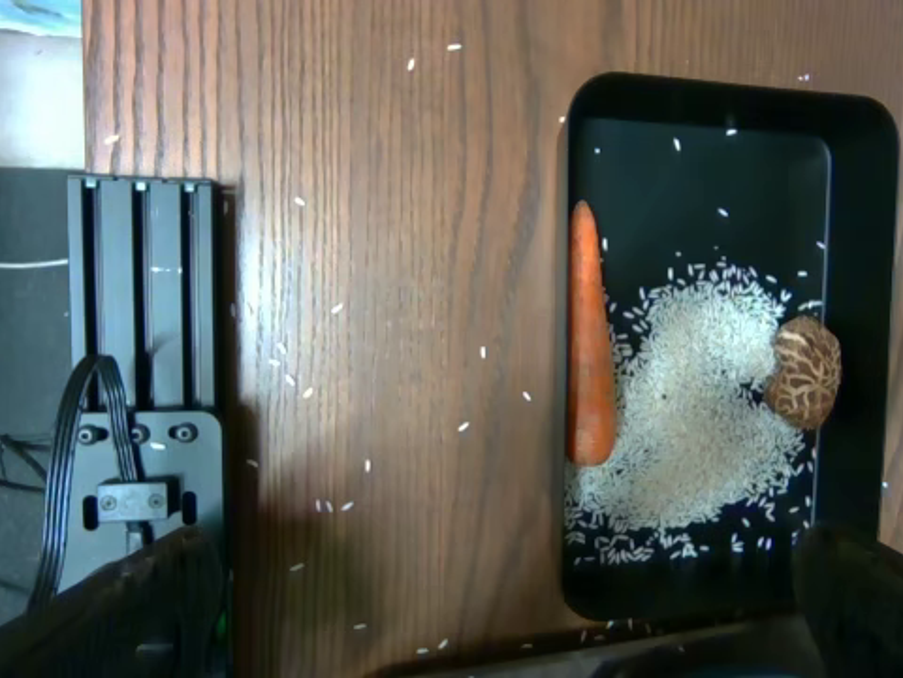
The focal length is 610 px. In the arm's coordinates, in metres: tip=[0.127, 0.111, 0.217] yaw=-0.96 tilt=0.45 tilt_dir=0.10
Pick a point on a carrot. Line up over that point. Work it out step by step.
Carrot: at (589, 358)
Spot straight below the gripper: (405, 375)
Error right in the picture ≈ 0.090 m
Error up in the picture ≈ 0.010 m
Picture right, in the arm's axes = (cos(yaw), sin(yaw)) = (cos(-0.96), sin(-0.96)) = (0.574, -0.819)
Picture up, in the arm's axes = (-sin(yaw), cos(yaw)) = (0.819, 0.574)
Move = error right · picture right + error up · picture up = 0.090 · (0.574, -0.819) + 0.010 · (0.819, 0.574) = (0.060, -0.068) m
Target = tip + move = (0.127, 0.111) + (0.060, -0.068) = (0.187, 0.043) m
Distance to move = √(0.060² + (-0.068)²) = 0.091 m
Already lined up (within 0.02 m)? 0.091 ≥ 0.02, so no
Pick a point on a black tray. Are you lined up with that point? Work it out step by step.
Black tray: at (798, 172)
Spot straight below the gripper: (405, 375)
Error right in the picture ≈ 0.225 m
Error up in the picture ≈ 0.115 m
Picture right, in the arm's axes = (cos(yaw), sin(yaw)) = (cos(-0.96), sin(-0.96)) = (0.574, -0.819)
Picture up, in the arm's axes = (-sin(yaw), cos(yaw)) = (0.819, 0.574)
Move = error right · picture right + error up · picture up = 0.225 · (0.574, -0.819) + 0.115 · (0.819, 0.574) = (0.223, -0.118) m
Target = tip + move = (0.127, 0.111) + (0.223, -0.118) = (0.350, -0.007) m
Distance to move = √(0.223² + (-0.118)²) = 0.252 m
Lined up (within 0.02 m)? 0.252 ≥ 0.02, so no
